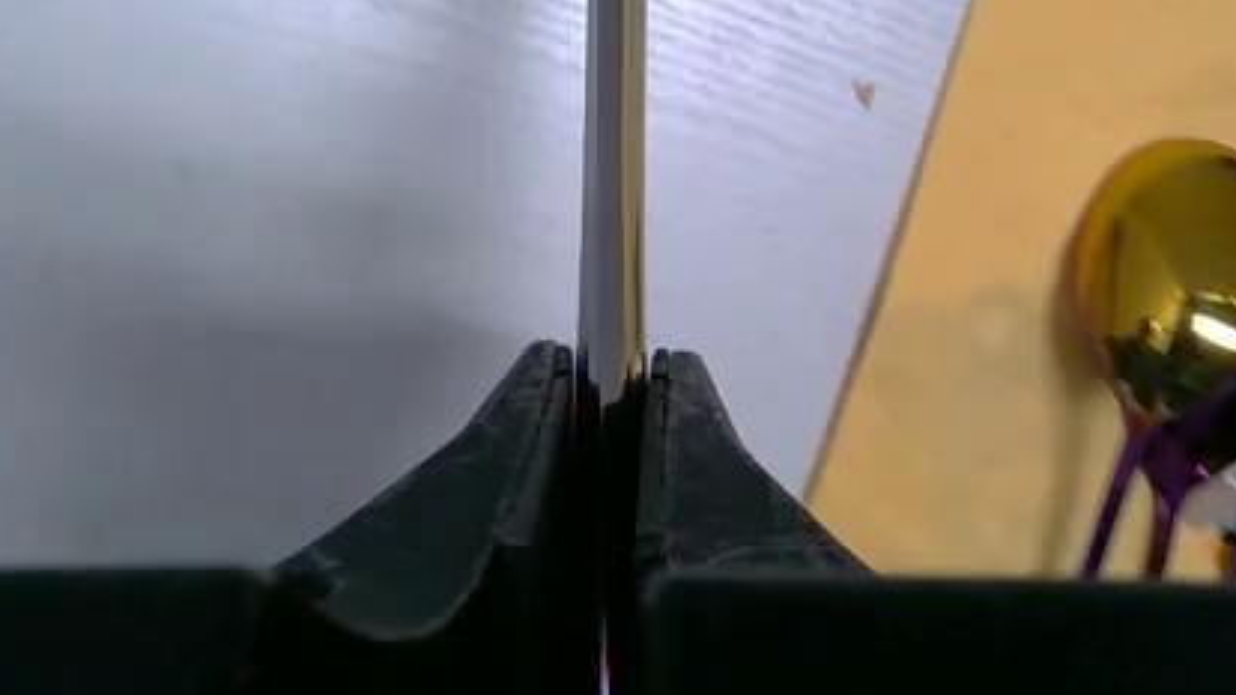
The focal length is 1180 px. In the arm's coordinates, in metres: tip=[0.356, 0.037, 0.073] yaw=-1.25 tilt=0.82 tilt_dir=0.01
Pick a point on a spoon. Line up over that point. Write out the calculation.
Spoon: at (1183, 281)
Going straight down, the gripper lands at: (531, 306)
Offset right in the picture ≈ 0.122 m
Offset up in the picture ≈ 0.002 m
Picture right, in the arm's axes = (cos(yaw), sin(yaw)) = (cos(-1.25), sin(-1.25)) = (0.315, -0.949)
Picture up, in the arm's axes = (-sin(yaw), cos(yaw)) = (0.949, 0.315)
Move = offset right × picture right + offset up × picture up = 0.122 × (0.315, -0.949) + 0.002 × (0.949, 0.315) = (0.040, -0.115) m
Target = tip + move = (0.356, 0.037) + (0.040, -0.115) = (0.396, -0.078) m
Distance to move = √(0.040² + (-0.115)²) = 0.122 m
Lined up before moving (within 0.02 m)? 0.122 ≥ 0.02, so no
